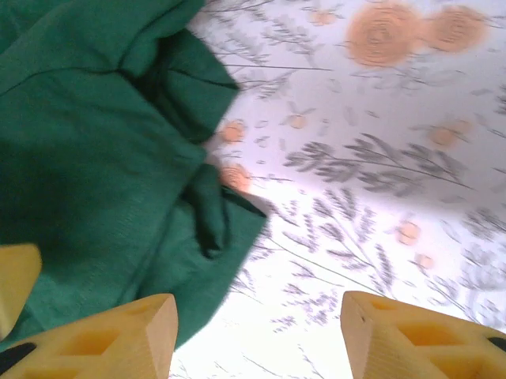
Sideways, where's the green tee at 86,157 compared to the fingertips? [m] 0.106 m to the left
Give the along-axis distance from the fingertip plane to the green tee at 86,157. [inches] 4.5 in
